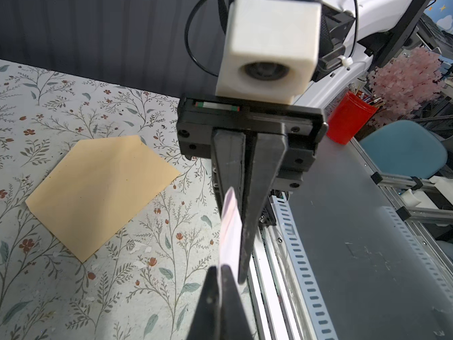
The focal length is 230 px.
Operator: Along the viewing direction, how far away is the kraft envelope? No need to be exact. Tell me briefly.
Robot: About 16 inches from the camera.
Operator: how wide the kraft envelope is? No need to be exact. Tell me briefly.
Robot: Probably around 6 inches.
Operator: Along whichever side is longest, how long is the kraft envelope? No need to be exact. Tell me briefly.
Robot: close to 9 inches
